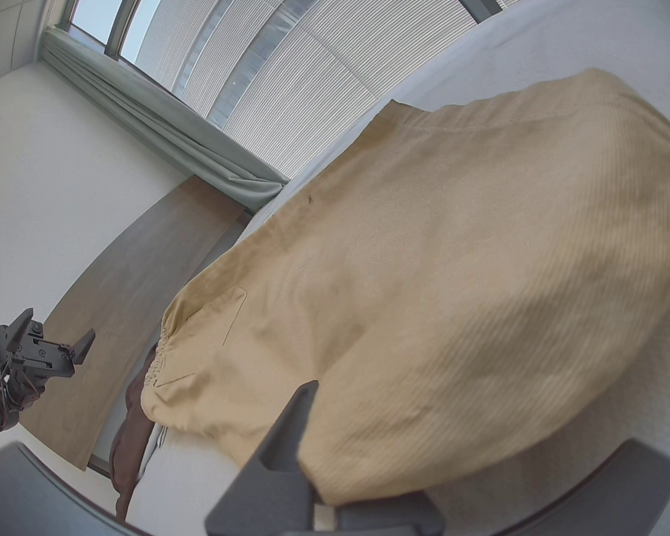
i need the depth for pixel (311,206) 21.3 centimetres.
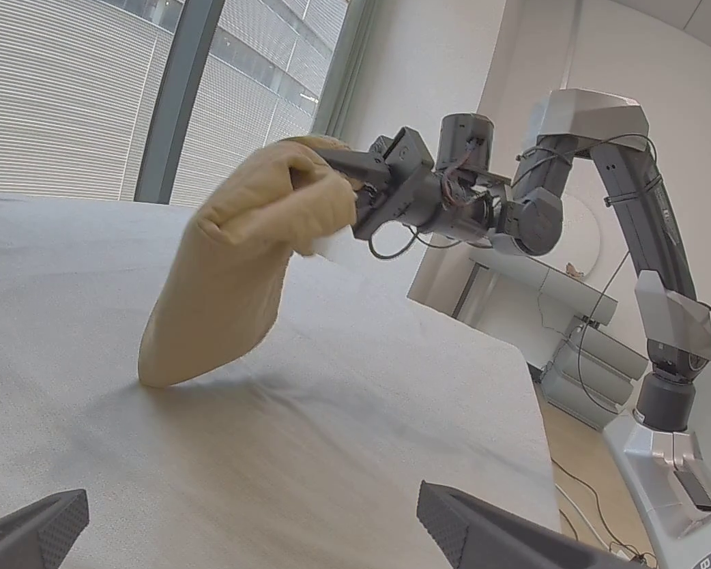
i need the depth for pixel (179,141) 129.6 centimetres.
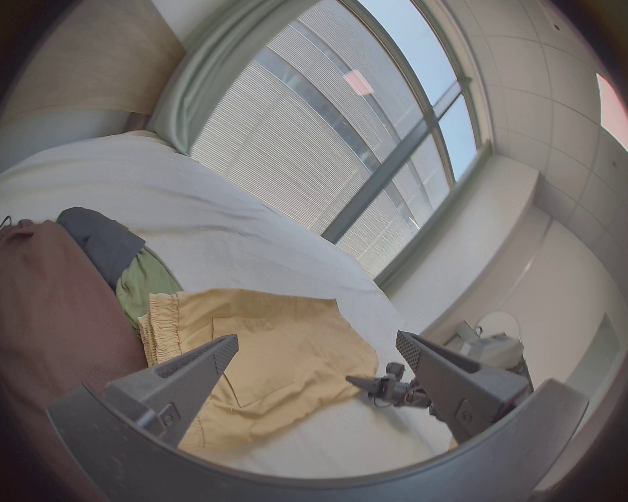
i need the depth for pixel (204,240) 36.6 centimetres.
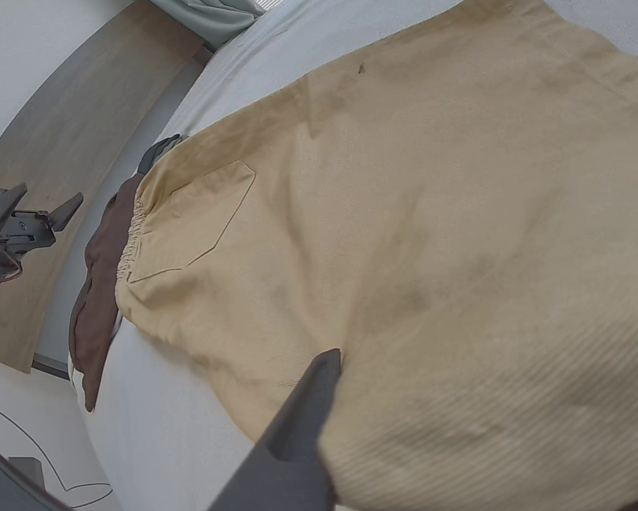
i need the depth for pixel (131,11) 78.6 centimetres.
